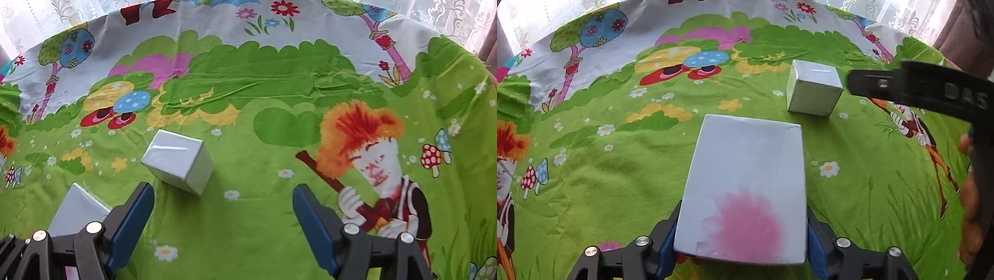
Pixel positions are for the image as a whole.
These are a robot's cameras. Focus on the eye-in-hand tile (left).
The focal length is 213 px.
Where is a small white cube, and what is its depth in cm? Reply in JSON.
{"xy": [179, 162], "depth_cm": 15.0}
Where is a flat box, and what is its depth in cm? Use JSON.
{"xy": [77, 211], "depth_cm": 13.8}
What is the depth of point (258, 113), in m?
0.221
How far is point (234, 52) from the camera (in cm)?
27.1
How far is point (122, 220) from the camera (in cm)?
7.7
